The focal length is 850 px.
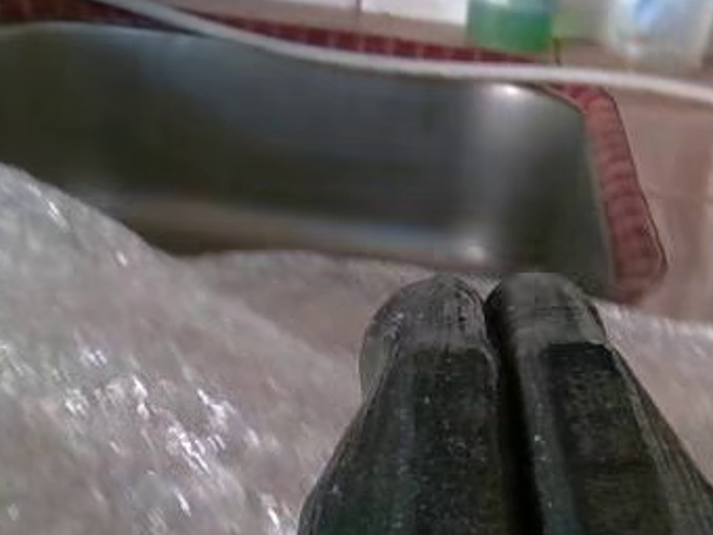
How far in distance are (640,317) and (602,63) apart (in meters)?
0.36

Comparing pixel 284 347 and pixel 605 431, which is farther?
pixel 284 347

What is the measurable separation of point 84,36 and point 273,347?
0.45 meters

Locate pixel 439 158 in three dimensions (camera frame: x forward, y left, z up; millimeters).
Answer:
(579, -57, 75)

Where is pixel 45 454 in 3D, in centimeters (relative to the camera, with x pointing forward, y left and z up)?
(17.1, 6.2, -3.7)

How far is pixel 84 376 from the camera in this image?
7.39 inches

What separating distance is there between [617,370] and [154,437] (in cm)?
12.3

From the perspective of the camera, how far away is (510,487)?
0.06 meters

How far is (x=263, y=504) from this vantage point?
0.16 m

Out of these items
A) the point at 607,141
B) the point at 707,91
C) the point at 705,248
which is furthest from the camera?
the point at 707,91

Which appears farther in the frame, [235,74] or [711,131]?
[235,74]

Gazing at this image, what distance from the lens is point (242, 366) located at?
0.629ft

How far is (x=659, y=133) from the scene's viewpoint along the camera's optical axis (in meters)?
0.46

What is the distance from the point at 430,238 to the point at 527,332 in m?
0.53

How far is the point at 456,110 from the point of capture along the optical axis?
559mm

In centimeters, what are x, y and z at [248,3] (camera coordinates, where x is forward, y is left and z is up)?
(62.8, 8.0, 19.6)

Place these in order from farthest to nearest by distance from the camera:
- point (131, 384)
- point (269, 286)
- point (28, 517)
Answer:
point (269, 286) → point (131, 384) → point (28, 517)

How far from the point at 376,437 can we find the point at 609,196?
349mm

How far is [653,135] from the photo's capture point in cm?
46.0

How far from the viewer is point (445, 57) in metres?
0.56

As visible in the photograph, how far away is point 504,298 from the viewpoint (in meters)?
0.09

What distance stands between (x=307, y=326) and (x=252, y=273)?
31 millimetres

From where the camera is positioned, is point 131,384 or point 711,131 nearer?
point 131,384
